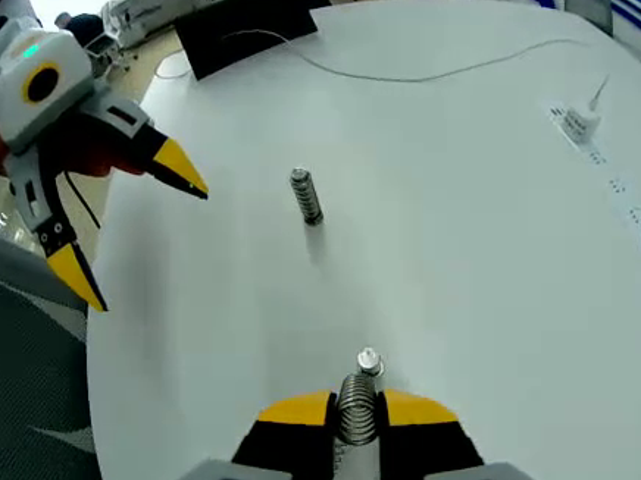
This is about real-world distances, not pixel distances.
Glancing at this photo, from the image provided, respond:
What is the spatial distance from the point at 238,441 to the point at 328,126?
30.5 centimetres

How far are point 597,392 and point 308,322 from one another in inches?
9.36

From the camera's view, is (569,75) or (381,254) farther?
(569,75)

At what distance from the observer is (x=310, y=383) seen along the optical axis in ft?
0.643

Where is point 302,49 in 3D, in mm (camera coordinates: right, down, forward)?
(-38, -309, 434)

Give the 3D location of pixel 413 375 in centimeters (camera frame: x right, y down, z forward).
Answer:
(6.1, 9.1, 18.7)

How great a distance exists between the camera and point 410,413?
8.2 centimetres

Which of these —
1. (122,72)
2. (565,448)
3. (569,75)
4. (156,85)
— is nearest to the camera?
(565,448)

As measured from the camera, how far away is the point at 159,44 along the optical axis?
2.870 meters

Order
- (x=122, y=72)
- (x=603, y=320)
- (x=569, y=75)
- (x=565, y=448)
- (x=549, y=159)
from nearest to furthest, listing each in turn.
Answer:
1. (x=565, y=448)
2. (x=603, y=320)
3. (x=549, y=159)
4. (x=569, y=75)
5. (x=122, y=72)

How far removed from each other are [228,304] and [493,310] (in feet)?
0.666

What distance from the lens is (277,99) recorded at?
364 millimetres

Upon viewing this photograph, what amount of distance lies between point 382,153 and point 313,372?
8.11 inches

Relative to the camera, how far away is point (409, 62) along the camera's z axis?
14.51 inches

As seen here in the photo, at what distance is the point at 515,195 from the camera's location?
0.239 meters

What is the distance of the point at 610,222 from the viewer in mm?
205

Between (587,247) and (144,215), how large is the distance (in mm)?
448

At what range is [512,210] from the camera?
0.232 m

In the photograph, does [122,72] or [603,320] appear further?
[122,72]

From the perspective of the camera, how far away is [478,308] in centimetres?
19.9

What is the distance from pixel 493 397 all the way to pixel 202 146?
38.4 centimetres

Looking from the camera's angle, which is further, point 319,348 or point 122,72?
point 122,72

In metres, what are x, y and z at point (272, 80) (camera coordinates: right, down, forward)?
(-0.073, -0.225, 0.393)
